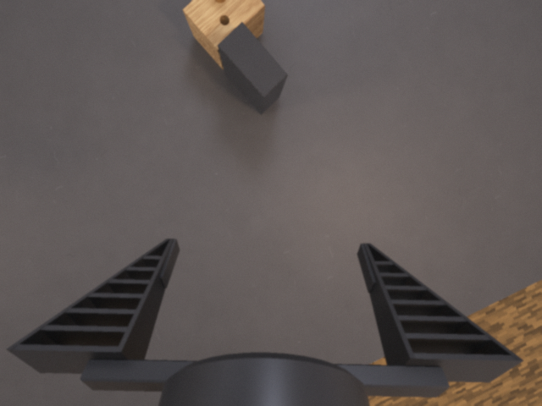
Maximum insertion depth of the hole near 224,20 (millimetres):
12
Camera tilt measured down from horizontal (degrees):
82
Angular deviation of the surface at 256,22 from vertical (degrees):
0
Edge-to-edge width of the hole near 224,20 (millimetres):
12
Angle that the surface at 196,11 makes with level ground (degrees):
0
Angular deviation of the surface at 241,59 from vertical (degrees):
90
